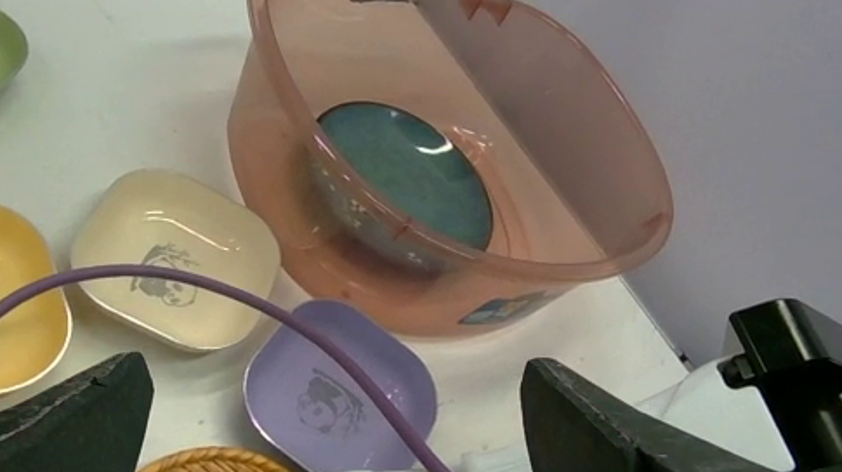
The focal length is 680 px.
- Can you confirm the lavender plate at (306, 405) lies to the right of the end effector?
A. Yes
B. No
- B.
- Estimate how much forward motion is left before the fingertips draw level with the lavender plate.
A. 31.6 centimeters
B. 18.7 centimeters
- B.
